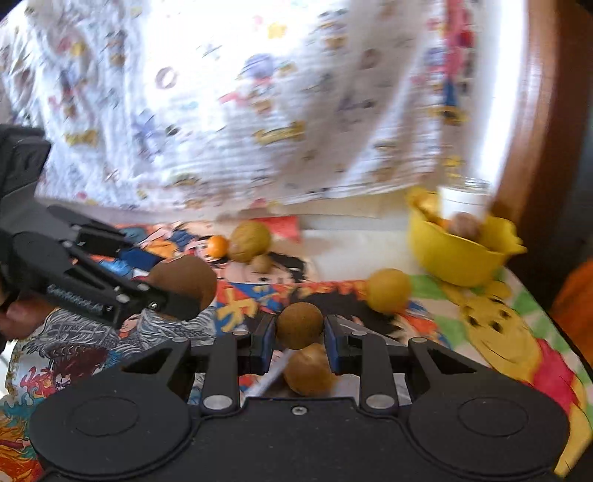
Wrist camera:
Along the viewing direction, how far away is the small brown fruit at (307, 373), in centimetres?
21.6
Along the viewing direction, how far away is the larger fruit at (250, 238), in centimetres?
36.9
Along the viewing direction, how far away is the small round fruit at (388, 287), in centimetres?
31.1
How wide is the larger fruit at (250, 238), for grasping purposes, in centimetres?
5.7
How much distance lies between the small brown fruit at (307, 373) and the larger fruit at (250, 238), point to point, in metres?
0.208
